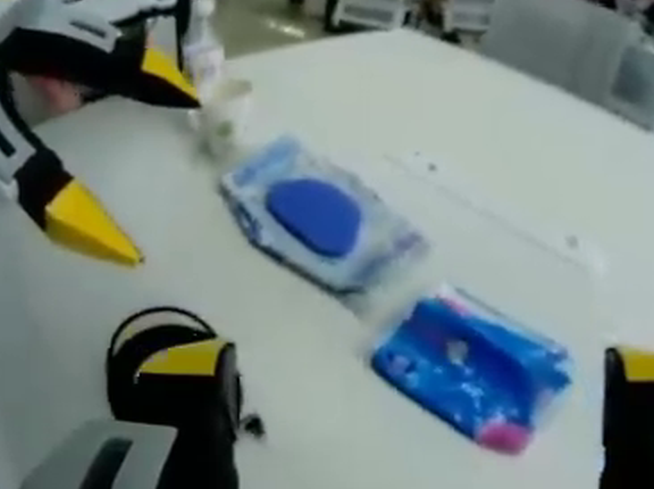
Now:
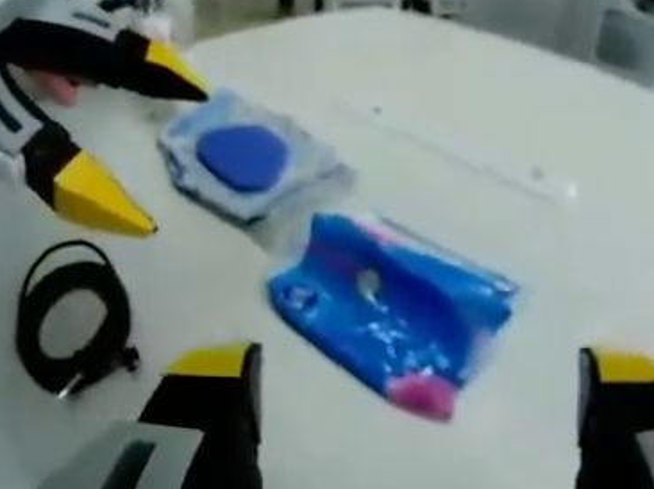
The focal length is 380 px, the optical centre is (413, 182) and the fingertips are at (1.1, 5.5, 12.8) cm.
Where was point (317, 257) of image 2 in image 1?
[415, 331]
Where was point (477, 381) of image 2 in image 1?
[544, 430]
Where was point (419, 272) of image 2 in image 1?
[498, 344]
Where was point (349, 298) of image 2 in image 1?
[441, 363]
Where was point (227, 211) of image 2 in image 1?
[319, 278]
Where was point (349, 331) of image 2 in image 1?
[444, 390]
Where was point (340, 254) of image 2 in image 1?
[434, 328]
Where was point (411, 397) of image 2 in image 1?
[494, 439]
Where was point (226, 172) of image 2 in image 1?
[305, 233]
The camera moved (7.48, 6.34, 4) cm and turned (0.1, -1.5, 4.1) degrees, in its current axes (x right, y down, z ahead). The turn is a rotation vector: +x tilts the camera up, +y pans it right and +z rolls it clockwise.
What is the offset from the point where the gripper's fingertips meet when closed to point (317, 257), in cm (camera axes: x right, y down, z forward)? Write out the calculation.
In image 1: (415, 331)
Lens distortion: small
Corrected for the turn = (415, 331) rotated by (-0.1, 1.5, -4.1) degrees = (436, 331)
Shift in x = 436 - 317 = 119 px
Pixels from centre = 436 - 413 = 23 px
Depth = (focal length × move right - pixels from centre × move ahead) / shift = (380 × 7.48 - 23 × 4) / 119 = (2842.4 - 92) / 119 = 2750.4 / 119 = 23.1 cm
Right of the camera ≈ -6.1 cm
Down from the camera ≈ 4.7 cm
From the fingertips = (right, down, depth) - fingertips = (-6.1, 4.7, 23.1) - (1.1, 5.5, 12.8) = (-7.2, -0.8, 10.3) cm
Would closing now pinch that exact spot? no
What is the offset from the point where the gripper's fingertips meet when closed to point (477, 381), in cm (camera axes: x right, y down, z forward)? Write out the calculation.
In image 1: (544, 430)
Lens distortion: too large to triangulate
Depth by eye ≈ 18.6 cm
Right of the camera ≈ 3.5 cm
Down from the camera ≈ 10.9 cm
From the fingertips = (right, down, depth) - fingertips = (3.5, 10.9, 18.6) - (1.1, 5.5, 12.8) = (2.4, 5.4, 5.8) cm
Would closing now pinch that exact spot? no
